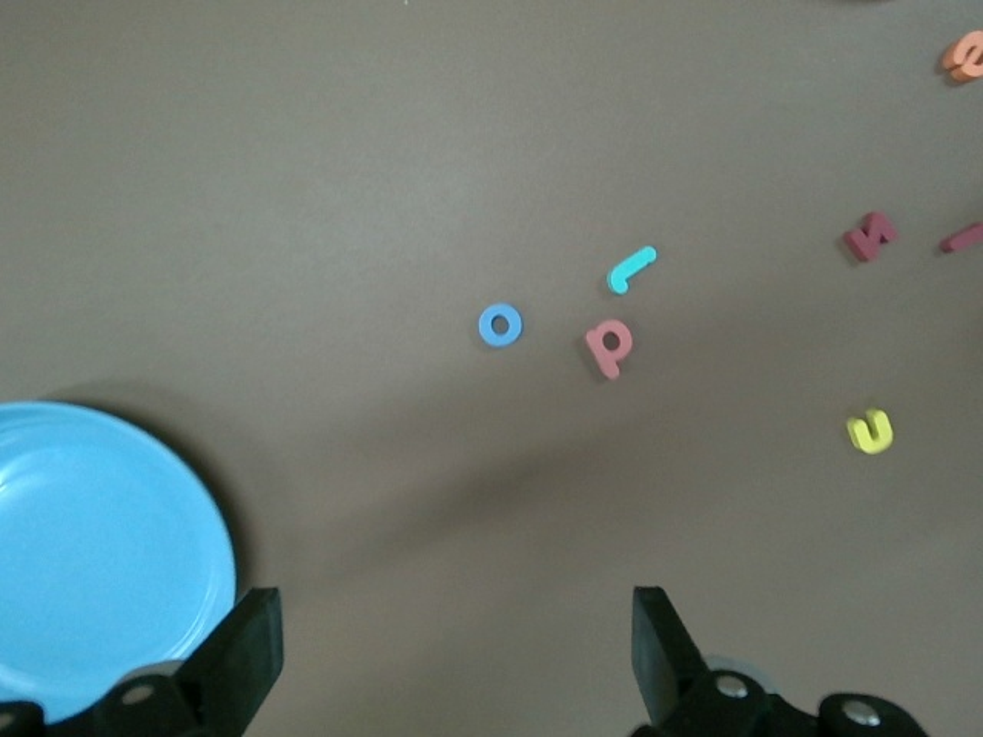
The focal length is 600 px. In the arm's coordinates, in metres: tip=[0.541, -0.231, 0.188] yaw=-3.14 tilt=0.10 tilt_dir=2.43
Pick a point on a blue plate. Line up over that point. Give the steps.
Blue plate: pixel (117, 564)
Spot straight below the gripper: (453, 430)
Gap right in the picture ≈ -0.196 m
Gap up in the picture ≈ -0.070 m
Picture right, in the arm's axes = (cos(yaw), sin(yaw)) = (cos(-3.14), sin(-3.14)) = (-1.000, -0.002)
Picture up, in the arm's axes = (-sin(yaw), cos(yaw)) = (0.002, -1.000)
Move = gap right × picture right + gap up × picture up = -0.196 × (-1.000, -0.002) + (-0.070) × (0.002, -1.000) = (0.196, 0.070) m
Goal = tip + move = (0.541, -0.231) + (0.196, 0.070) = (0.737, -0.161) m
Distance to move = √(0.196² + 0.070²) = 0.208 m
Lined up before moving (within 0.02 m)? 0.208 ≥ 0.02, so no
